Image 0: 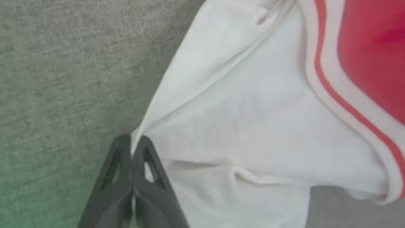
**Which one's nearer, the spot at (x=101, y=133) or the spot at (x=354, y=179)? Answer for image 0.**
the spot at (x=101, y=133)

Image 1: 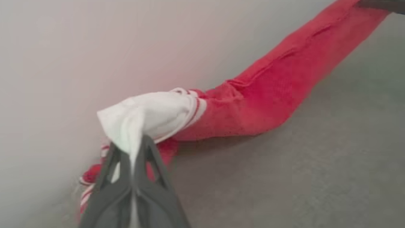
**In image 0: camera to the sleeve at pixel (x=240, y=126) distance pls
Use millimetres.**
~113 millimetres

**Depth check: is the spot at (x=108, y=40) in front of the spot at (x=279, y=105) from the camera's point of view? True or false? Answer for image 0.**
true

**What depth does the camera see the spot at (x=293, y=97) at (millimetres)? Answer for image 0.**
~121 millimetres

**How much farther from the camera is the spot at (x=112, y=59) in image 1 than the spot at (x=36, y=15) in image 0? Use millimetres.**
200 millimetres

